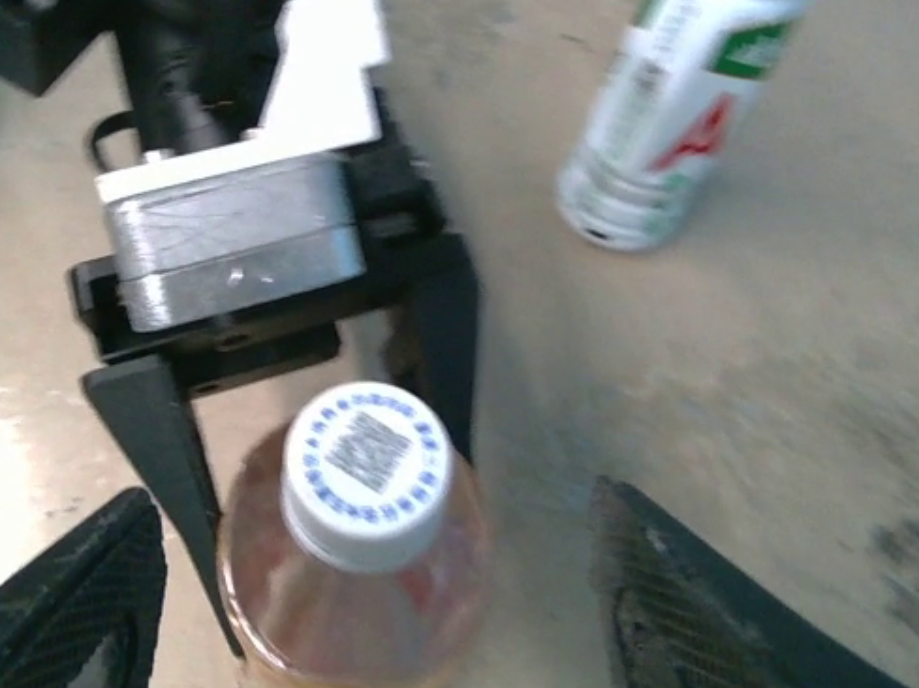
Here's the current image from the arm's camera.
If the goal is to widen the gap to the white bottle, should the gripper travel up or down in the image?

down

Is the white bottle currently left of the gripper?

nope

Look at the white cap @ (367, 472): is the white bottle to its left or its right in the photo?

right

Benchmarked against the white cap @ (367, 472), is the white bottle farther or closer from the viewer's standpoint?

farther

